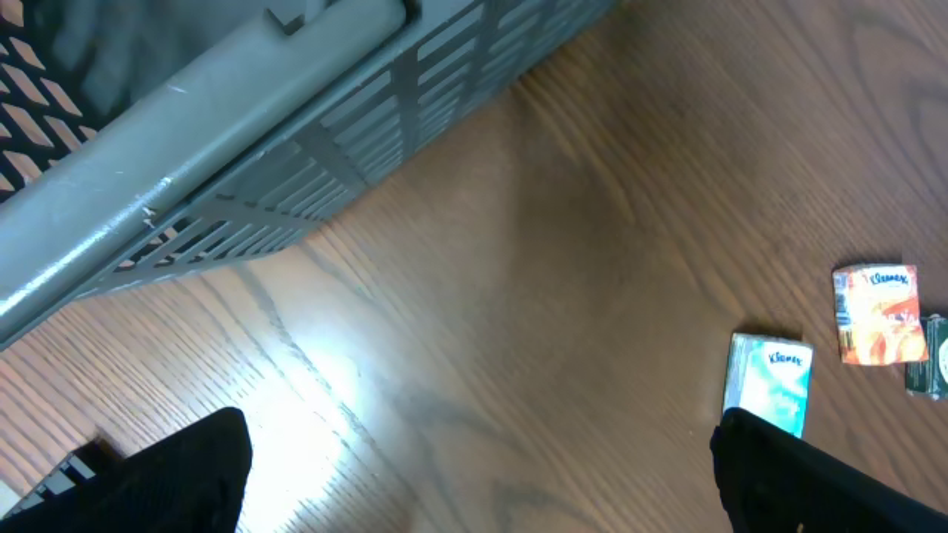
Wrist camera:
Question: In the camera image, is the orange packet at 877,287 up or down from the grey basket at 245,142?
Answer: down

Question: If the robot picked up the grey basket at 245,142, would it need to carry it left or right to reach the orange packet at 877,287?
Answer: right

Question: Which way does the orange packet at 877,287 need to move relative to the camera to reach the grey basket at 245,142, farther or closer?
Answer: closer

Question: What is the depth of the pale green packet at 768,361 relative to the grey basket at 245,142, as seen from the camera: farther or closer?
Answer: farther

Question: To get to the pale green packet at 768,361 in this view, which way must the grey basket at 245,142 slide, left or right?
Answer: right

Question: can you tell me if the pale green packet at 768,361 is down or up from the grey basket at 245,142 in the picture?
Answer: down

